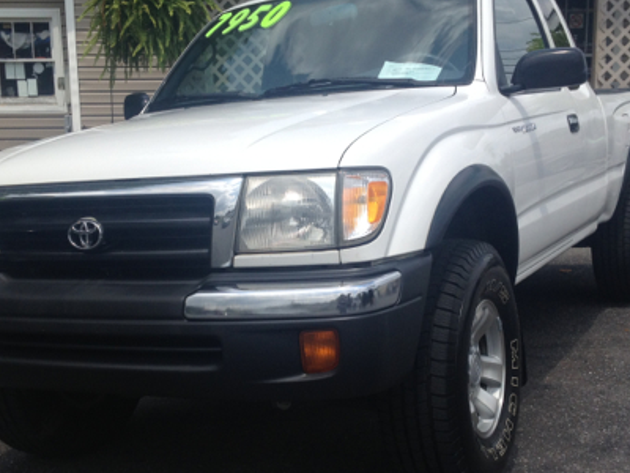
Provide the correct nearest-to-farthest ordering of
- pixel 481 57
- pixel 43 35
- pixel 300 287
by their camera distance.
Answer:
pixel 300 287 → pixel 481 57 → pixel 43 35

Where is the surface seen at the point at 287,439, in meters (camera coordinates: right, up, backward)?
(-0.11, -0.80, -3.79)

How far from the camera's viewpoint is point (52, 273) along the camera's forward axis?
9.47ft

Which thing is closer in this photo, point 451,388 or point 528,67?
point 451,388

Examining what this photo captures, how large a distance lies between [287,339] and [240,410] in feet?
5.72

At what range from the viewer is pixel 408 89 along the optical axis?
12.1 ft

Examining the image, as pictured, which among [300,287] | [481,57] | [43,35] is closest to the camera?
[300,287]

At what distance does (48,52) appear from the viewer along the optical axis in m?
13.2

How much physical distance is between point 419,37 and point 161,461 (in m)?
1.95

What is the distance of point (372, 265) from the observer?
2.61m

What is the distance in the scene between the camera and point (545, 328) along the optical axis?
5521mm

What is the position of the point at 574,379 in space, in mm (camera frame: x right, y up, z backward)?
(1207, -665, -4476)

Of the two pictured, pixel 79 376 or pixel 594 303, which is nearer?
pixel 79 376

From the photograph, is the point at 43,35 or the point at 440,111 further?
the point at 43,35

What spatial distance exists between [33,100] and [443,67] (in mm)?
10377

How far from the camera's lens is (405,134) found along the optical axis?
2.88 meters

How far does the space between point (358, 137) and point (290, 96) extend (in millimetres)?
1097

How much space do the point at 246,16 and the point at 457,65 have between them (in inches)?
46.6

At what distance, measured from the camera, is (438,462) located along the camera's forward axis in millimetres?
2856

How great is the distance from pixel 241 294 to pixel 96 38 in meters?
7.27

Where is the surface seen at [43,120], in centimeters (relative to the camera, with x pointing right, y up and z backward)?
(-369, 157, -1309)

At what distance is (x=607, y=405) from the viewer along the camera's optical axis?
160 inches

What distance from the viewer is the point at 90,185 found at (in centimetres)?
282
